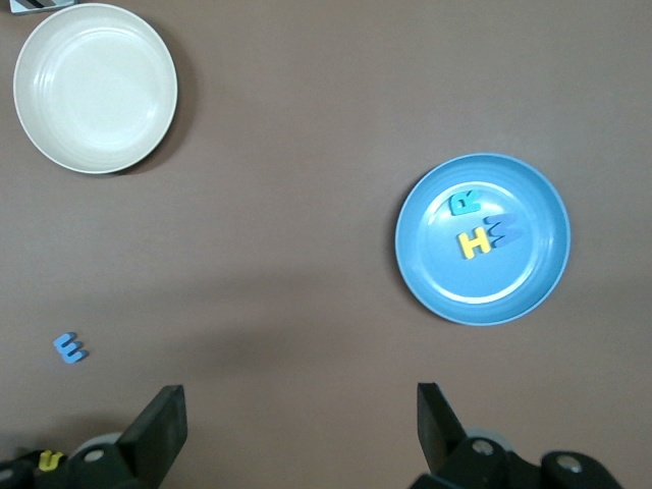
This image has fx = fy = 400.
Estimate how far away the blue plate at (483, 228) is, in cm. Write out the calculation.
True span ≈ 19.8 cm
Opposite edges: (395, 239), (569, 239)
Span in the image = 569 - 395 = 174 px
Distance = focal length × true span / span in the image = 400 × 19.8 / 174 = 45.5 cm
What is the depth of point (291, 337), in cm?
49.0
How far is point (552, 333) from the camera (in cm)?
47.4
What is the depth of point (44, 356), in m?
0.507
